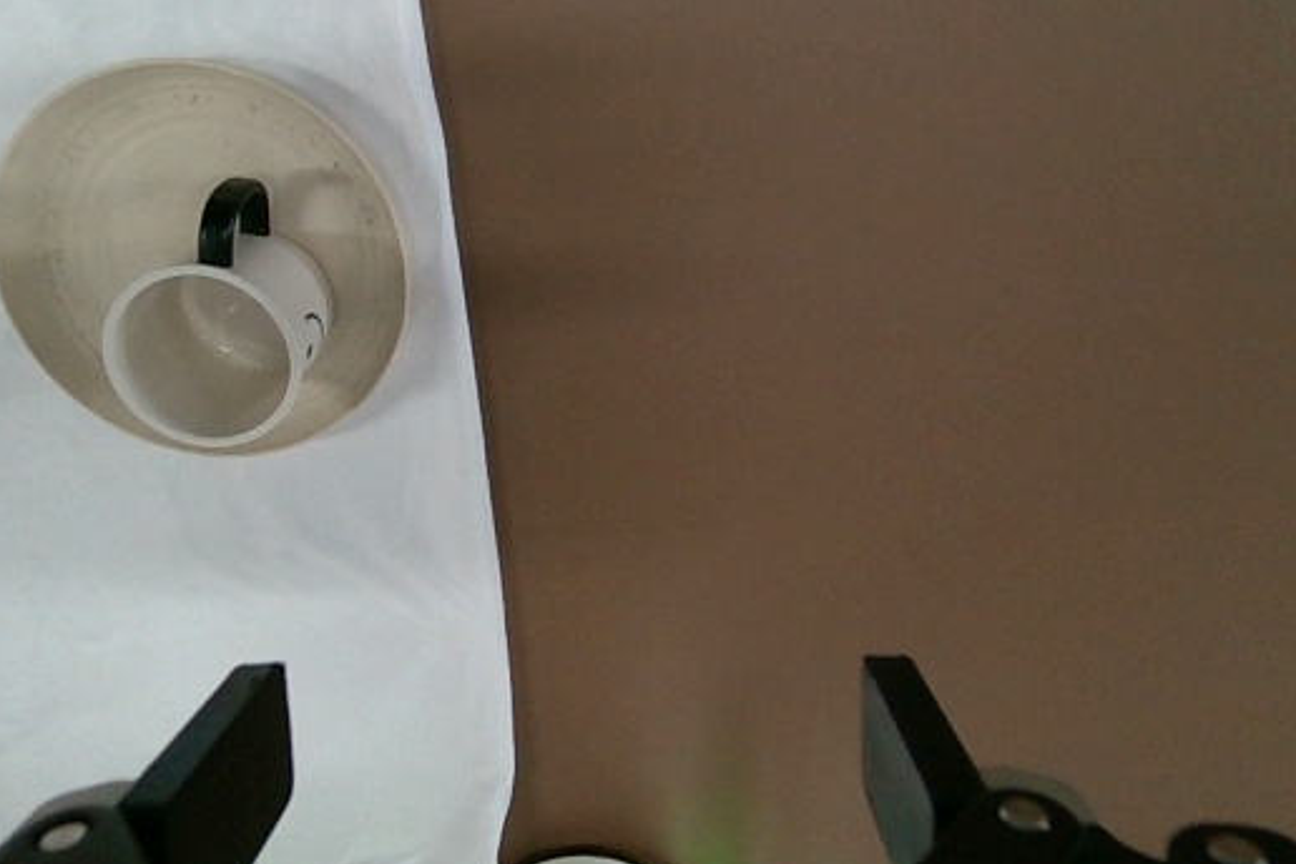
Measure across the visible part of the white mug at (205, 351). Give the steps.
Real size ≈ 11.9 cm
Endpoints: (142, 421), (300, 249)
Size in the image = √((300 - 142)² + (421 - 249)²) = 234 px
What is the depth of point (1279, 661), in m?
0.662
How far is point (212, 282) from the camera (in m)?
0.548
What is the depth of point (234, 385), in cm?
56.1
